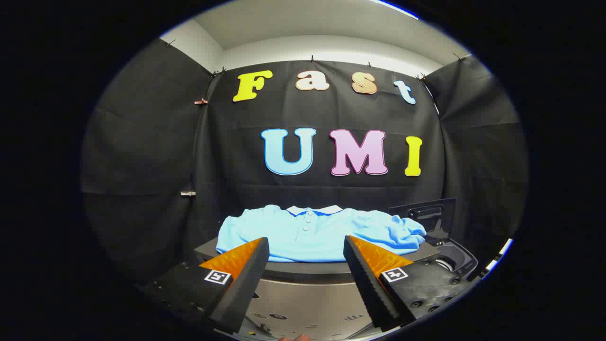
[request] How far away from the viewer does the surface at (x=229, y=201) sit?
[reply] approximately 0.873 m
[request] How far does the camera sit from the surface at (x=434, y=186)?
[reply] approximately 0.911 m
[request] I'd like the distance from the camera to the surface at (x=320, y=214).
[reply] approximately 0.365 m
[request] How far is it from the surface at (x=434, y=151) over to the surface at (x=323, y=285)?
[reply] approximately 1.303 m
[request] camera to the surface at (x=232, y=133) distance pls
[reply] approximately 0.847 m
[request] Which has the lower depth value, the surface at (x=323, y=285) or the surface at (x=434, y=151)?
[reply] the surface at (x=323, y=285)
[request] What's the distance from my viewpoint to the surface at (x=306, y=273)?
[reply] approximately 0.159 m
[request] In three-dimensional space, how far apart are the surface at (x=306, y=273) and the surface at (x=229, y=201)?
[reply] approximately 0.860 m
